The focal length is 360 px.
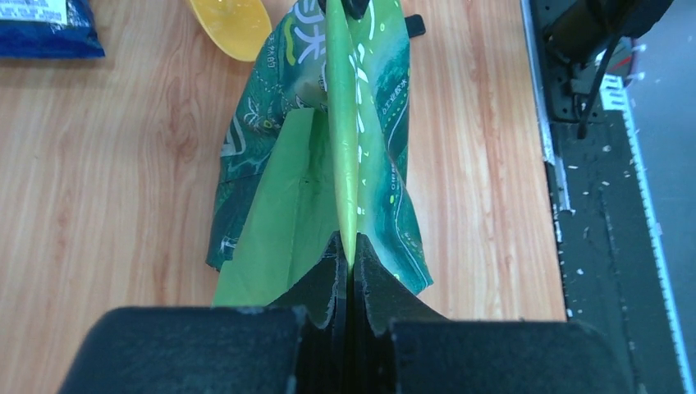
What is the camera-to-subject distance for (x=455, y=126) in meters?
0.372

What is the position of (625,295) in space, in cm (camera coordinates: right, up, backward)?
(27.8, -9.7, -36.0)

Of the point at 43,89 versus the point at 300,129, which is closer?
the point at 300,129

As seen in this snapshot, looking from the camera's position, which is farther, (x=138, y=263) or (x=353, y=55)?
(x=138, y=263)

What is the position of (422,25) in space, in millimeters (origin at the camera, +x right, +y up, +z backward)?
(75, 192, -388)

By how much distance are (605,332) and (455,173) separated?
214 mm

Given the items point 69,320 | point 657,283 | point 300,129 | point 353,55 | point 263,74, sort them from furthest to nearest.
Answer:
point 657,283
point 69,320
point 263,74
point 300,129
point 353,55

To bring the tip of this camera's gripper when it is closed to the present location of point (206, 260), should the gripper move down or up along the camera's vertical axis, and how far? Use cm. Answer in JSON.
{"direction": "down", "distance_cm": 3.0}

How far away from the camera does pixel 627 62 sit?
44.7cm

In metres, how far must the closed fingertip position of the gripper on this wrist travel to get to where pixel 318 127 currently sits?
0.058

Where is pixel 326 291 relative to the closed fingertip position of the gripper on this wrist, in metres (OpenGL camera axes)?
(-0.005, -0.005, 0.063)

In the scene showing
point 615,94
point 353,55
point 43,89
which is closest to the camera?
point 353,55

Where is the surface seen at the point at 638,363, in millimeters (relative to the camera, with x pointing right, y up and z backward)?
(277, -159, -343)

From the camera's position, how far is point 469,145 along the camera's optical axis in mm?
370

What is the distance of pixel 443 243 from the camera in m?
0.336

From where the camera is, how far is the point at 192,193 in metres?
0.298

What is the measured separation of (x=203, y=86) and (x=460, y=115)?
25.6 centimetres

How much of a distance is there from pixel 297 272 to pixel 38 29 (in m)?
0.277

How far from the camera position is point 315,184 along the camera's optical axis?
16.4 cm

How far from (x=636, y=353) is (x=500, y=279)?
0.157 m

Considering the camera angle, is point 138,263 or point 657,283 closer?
point 138,263

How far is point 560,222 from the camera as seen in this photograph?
1.211ft

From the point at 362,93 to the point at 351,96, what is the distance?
29 millimetres

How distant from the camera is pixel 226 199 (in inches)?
9.78

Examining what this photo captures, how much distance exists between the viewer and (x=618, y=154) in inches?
15.92

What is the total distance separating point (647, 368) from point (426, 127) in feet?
1.052

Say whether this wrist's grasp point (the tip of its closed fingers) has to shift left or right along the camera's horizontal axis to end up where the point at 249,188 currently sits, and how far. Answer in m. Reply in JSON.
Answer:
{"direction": "left", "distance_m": 0.066}
